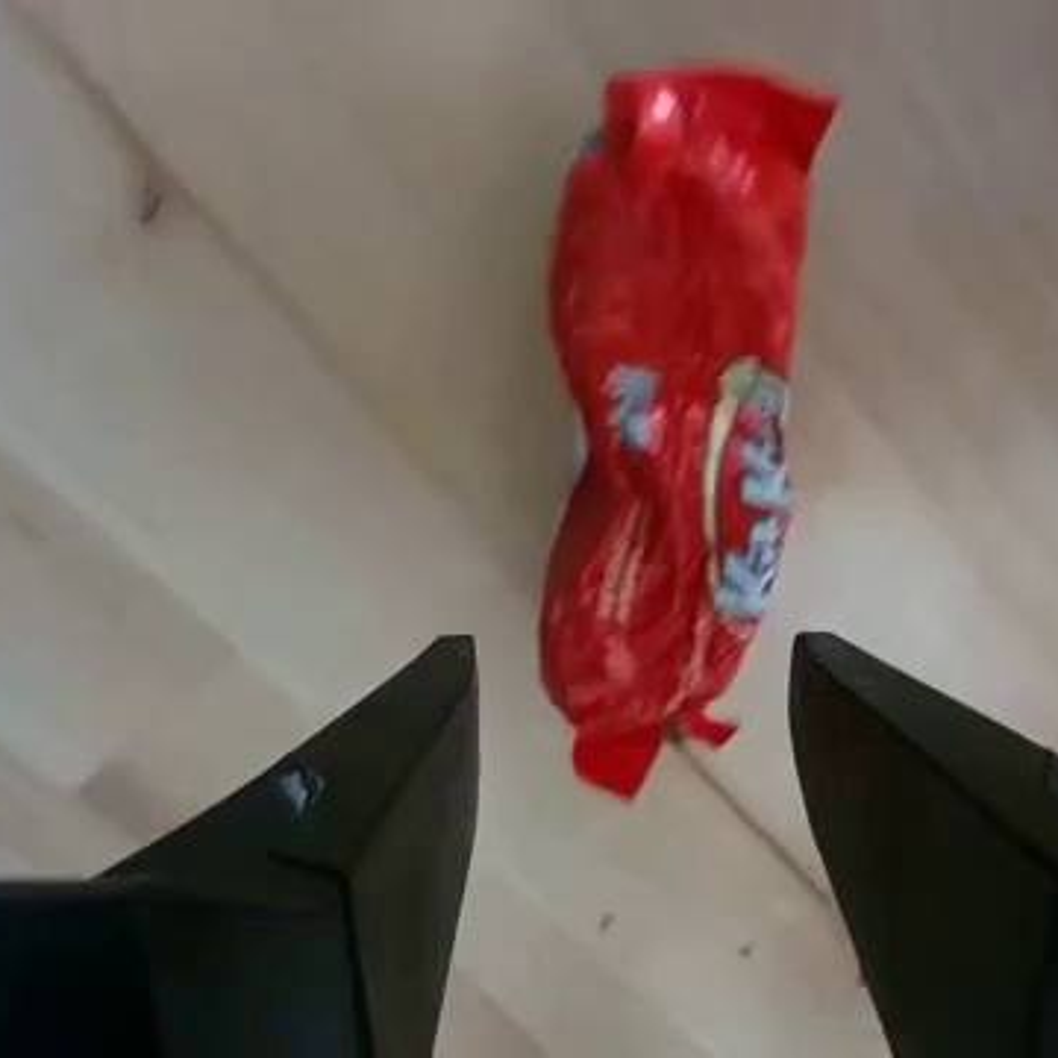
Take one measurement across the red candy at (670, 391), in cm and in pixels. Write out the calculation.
Real size ~ 8.7 cm
Edge pixels: (625, 798), (707, 68)
Size in pixels = sqrt((707 - 625)**2 + (798 - 68)**2) = 735 px
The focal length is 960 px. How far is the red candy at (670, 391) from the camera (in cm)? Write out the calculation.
Depth = focal length * real size / size in pixels = 960 * 8.7 / 735 = 11.4 cm
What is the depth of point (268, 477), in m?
0.129
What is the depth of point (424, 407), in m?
0.124
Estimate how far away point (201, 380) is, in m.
0.124
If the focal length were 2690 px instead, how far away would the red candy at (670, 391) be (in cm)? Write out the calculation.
Depth = focal length * real size / size in pixels = 2690 * 8.7 / 735 = 31.8 cm
